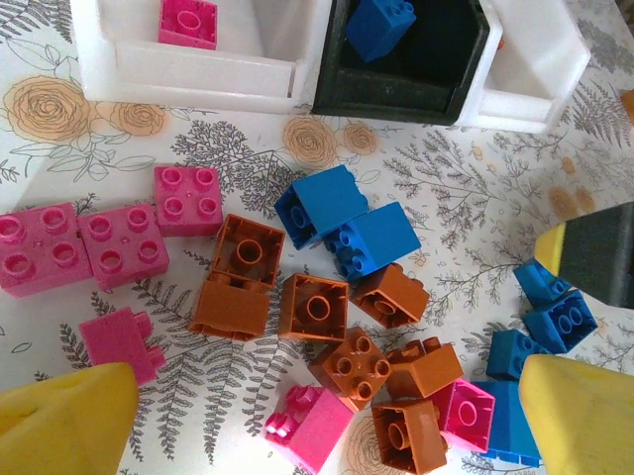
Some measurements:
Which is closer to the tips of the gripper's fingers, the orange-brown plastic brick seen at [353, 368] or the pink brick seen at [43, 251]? the orange-brown plastic brick
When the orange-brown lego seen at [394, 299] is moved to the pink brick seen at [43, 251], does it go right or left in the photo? left
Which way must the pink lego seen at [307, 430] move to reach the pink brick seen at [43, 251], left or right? left
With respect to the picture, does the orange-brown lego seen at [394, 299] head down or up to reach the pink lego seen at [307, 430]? down
